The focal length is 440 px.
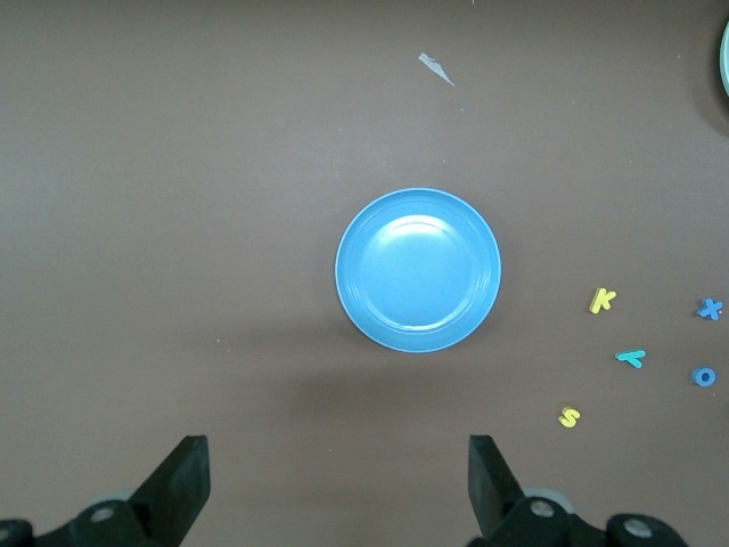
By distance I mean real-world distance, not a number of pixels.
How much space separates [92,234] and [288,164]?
259 millimetres

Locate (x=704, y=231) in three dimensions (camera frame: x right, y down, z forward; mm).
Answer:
(425, -59, 552)

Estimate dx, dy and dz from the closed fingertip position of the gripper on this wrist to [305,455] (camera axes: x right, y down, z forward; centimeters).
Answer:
(-7.0, 16.8, 40.8)

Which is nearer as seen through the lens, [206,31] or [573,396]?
[206,31]

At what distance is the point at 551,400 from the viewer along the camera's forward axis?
0.569 meters

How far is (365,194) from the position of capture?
543mm

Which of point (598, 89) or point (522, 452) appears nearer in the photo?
point (598, 89)

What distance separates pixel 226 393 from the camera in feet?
1.849

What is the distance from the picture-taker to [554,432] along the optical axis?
57.3 centimetres

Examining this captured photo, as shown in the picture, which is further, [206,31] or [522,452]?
[522,452]

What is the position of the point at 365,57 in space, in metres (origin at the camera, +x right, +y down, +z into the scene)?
(-0.004, -0.266, 0.529)

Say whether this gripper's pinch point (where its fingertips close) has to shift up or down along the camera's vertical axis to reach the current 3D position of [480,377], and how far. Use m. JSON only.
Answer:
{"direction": "down", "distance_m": 0.065}

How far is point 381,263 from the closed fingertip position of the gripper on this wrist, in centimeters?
39.0

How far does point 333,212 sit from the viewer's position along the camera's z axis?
54.5 cm

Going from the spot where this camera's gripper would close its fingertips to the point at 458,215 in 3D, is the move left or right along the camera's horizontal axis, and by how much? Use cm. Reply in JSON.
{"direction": "right", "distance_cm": 11.9}

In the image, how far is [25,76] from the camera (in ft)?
1.728

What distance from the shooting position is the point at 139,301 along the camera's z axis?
55.2 centimetres

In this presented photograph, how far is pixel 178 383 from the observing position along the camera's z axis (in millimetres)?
562

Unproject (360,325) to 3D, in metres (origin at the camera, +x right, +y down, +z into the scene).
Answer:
(-0.009, 0.057, 0.536)

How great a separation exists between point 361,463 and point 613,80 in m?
0.575

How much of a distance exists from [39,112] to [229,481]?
517 mm

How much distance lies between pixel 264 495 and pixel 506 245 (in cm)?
44.9

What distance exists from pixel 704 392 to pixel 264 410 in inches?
22.53

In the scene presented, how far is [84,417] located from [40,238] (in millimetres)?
234

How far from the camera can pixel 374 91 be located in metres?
0.533
